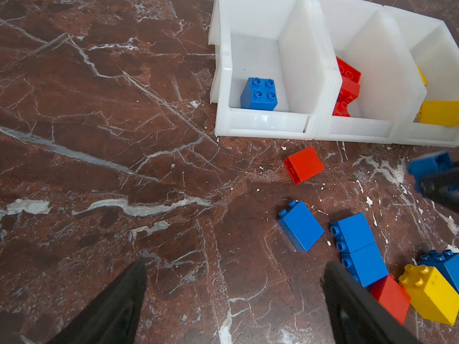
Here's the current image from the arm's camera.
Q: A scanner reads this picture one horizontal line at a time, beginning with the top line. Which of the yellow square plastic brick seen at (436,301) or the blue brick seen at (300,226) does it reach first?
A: the blue brick
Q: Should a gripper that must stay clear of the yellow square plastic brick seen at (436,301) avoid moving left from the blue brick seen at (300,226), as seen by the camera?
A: no
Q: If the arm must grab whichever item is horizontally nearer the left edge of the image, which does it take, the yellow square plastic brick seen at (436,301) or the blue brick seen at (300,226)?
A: the blue brick
